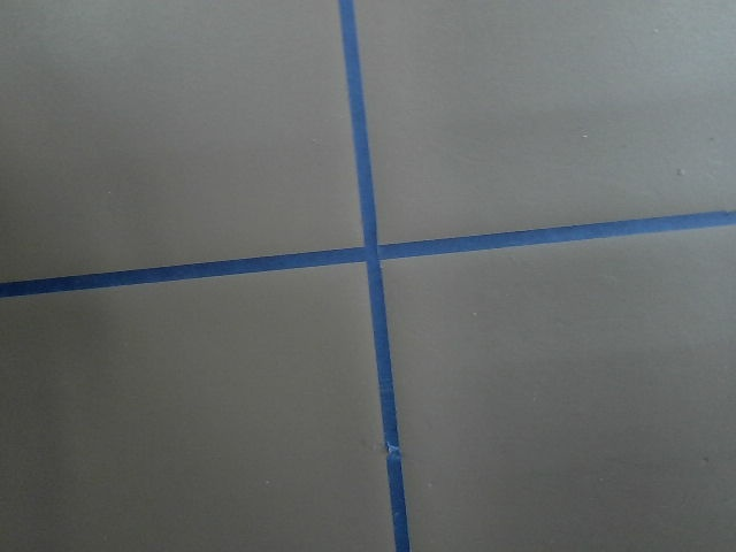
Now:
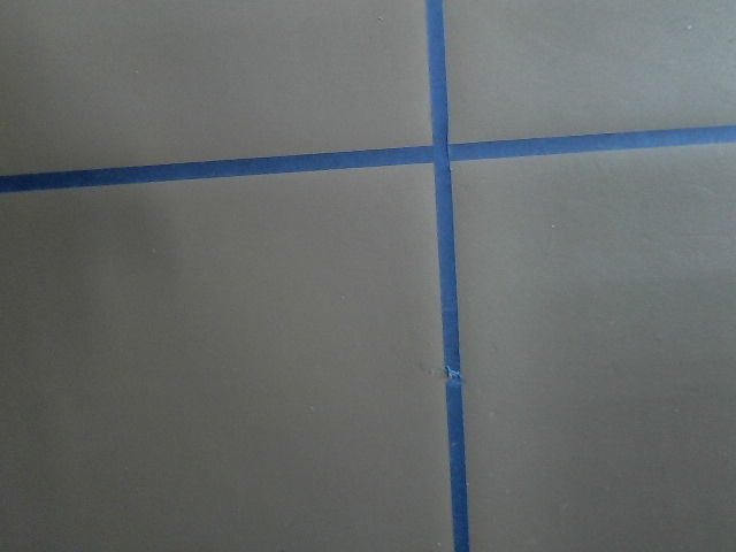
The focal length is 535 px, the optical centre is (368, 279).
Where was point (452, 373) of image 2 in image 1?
[392, 448]
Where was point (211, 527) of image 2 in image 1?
out of view
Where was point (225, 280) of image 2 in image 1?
[188, 369]
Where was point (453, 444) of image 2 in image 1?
[395, 514]
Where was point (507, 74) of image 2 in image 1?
[427, 183]
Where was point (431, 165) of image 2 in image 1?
[364, 263]
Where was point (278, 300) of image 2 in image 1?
[234, 386]
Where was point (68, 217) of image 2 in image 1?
[52, 318]
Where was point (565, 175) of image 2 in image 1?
[482, 268]
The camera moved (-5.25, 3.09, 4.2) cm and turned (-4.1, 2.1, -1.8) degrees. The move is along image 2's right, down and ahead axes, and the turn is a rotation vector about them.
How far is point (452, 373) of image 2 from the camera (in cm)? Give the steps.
In image 1: (392, 448)
Lens distortion: small
Corrected for the turn = (392, 448) rotated by (4.1, -2.1, 1.8) degrees = (367, 407)
Shift in x = 367 − 452 = -85 px
Pixels from centre = 367 − 368 = -1 px
Depth = (focal length × move right − pixels from centre × move ahead) / shift = (535 × (-5.25) − (-1) × 4.2) / (-85) = (-2808.75 − (-4.2)) / (-85) = -2804.55 / (-85) = 33.0 cm
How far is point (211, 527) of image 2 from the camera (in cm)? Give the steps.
In image 1: out of view, so can't triangulate
Estimated depth ≈ 33.8 cm
